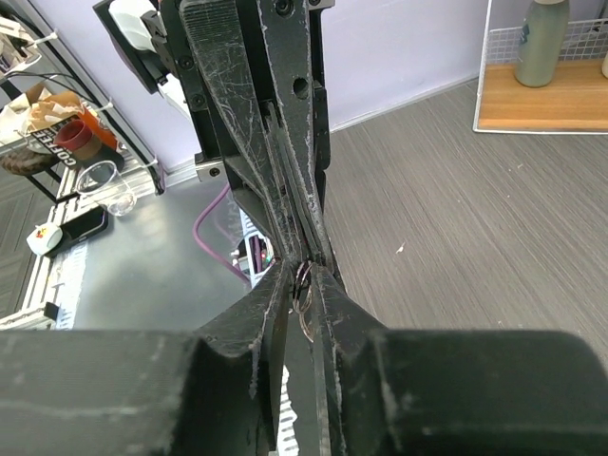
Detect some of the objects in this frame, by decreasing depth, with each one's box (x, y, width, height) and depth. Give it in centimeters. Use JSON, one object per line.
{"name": "brown paper bag", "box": [27, 91, 57, 78], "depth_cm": 82.8}
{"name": "clear plastic cup", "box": [76, 161, 61, 56], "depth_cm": 82.5}
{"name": "black smartphone", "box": [46, 207, 62, 51], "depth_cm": 78.0}
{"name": "white round object", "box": [27, 222, 36, 34], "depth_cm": 74.9}
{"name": "wooden shelf", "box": [479, 60, 129, 72], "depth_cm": 62.8}
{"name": "green bottle", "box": [515, 0, 55, 87], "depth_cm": 58.7}

